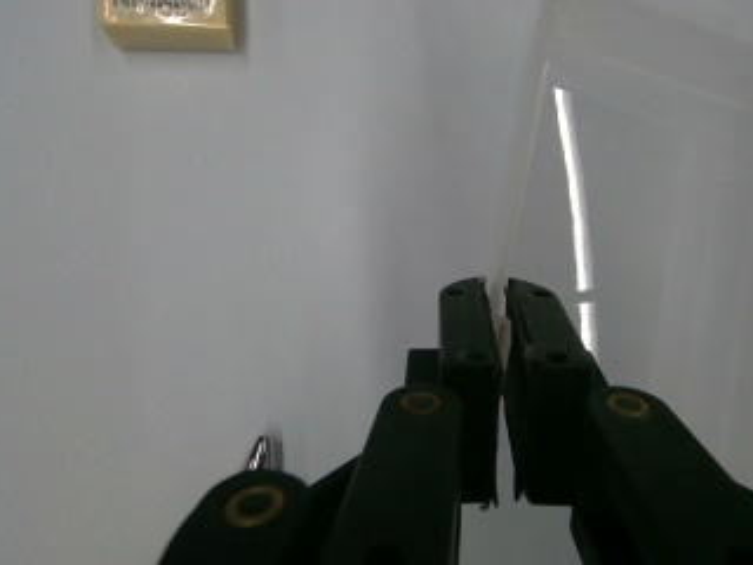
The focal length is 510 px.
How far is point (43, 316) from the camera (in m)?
0.13
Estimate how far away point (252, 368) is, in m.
0.14
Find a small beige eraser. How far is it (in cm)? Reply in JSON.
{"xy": [184, 29], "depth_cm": 14.0}
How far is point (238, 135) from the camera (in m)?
0.15
